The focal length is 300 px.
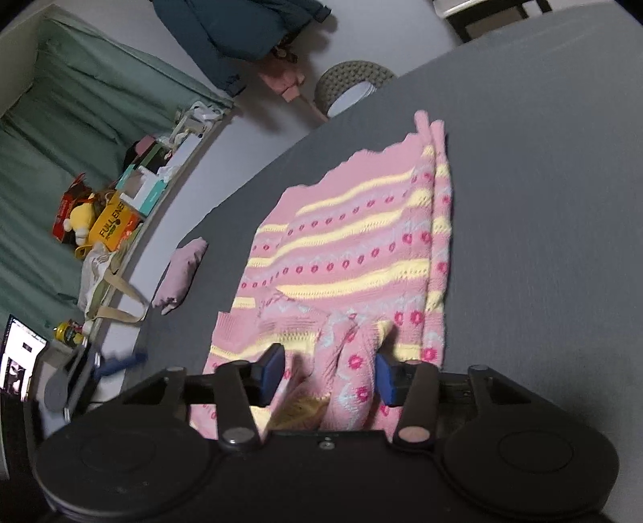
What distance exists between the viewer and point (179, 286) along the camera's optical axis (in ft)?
1.898

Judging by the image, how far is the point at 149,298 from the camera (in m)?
0.867

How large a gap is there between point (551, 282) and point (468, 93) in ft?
0.807

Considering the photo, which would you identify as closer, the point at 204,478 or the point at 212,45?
the point at 204,478

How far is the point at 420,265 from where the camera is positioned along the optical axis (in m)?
0.182

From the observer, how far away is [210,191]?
43.69 inches

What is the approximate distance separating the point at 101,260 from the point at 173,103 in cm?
77.8

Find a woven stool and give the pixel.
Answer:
(354, 81)

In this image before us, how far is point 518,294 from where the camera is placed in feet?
0.497

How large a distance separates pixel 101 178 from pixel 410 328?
178.1 cm

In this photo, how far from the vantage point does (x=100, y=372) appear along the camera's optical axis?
23.1 centimetres

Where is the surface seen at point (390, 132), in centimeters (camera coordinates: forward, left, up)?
(32.8, -7.4, 17.7)

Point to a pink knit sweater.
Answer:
(362, 241)

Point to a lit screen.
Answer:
[20, 354]

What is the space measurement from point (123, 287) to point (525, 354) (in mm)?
990

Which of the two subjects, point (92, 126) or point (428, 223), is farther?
point (92, 126)

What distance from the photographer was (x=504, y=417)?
0.056m

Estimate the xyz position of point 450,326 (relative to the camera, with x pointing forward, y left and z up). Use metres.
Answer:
(0.173, -0.075, -0.030)

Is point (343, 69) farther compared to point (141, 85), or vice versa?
point (343, 69)

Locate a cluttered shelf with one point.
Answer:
(121,209)

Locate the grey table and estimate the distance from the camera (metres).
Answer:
(543,201), 0.162 metres

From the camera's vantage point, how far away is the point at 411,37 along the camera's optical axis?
1.060 metres
